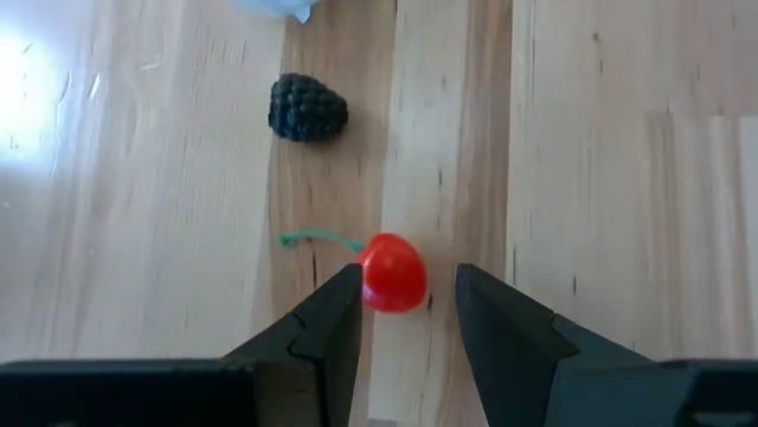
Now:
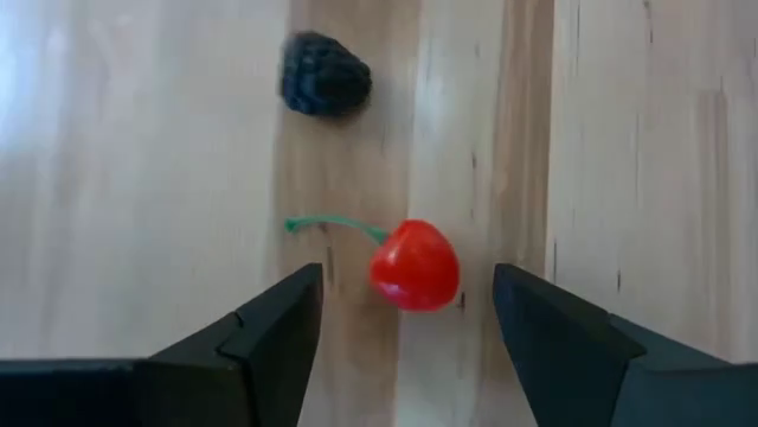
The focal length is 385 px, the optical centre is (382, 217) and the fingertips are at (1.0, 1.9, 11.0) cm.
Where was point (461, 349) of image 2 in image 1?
[429, 347]
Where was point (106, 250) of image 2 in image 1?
[130, 264]
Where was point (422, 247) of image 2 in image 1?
[394, 257]
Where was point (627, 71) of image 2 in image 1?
[579, 97]
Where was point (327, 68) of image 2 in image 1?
[307, 103]
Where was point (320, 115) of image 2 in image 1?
[304, 142]
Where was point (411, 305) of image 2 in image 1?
[385, 309]
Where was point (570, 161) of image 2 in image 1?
[527, 177]
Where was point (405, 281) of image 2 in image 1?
[380, 288]
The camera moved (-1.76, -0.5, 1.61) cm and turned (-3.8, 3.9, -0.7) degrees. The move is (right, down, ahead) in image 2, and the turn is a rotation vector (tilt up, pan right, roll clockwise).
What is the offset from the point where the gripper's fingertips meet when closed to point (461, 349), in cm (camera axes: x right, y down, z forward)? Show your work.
In image 1: (429, 347)
Lens distortion: small
Without the rotation = (429, 347) rotated by (3.8, -3.9, 0.7) degrees = (401, 319)
Disparity in x = 401 - 461 = -60 px
Pixels from centre = 401 - 382 = 19 px
Depth = (focal length * move right - pixels from centre * move ahead) / disparity = (385 * (-1.76) - 19 * 1.61) / (-60) = (-677.6 - 30.59) / (-60) = -708.19 / (-60) = 11.8 cm
Right of the camera = (x - centre x) * depth / focal length = (461 - 382) * 11.8 / 385 = 2.4 cm
Down from the camera = (y - centre y) * depth / focal length = (349 - 217) * 11.8 / 385 = 4.0 cm
Offset = (right, down, depth) - fingertips = (2.4, 4.0, 11.8) - (1.0, 1.9, 11.0) = (1.4, 2.1, 0.8) cm
If I closed now, would that point be between the fingertips? no
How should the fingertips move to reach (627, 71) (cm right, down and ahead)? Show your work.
In image 1: (579, 97)
Lens distortion: small
Without the rotation = (579, 97) rotated by (3.8, -3.9, 0.7) degrees = (553, 75)
Disparity in x = 553 - 627 = -74 px
Pixels from centre = 553 - 382 = 171 px
Depth = (focal length * move right - pixels from centre * move ahead) / disparity = (385 * (-1.76) - 171 * 1.61) / (-74) = (-677.6 - 275.31) / (-74) = -952.91 / (-74) = 12.9 cm
Right of the camera = (x - centre x) * depth / focal length = (627 - 382) * 12.9 / 385 = 8.2 cm
Down from the camera = (y - centre y) * depth / focal length = (71 - 217) * 12.9 / 385 = -4.9 cm
Offset = (right, down, depth) - fingertips = (8.2, -4.9, 12.9) - (1.0, 1.9, 11.0) = (7.2, -6.8, 1.9) cm
If I closed now, would that point be between the fingertips? no
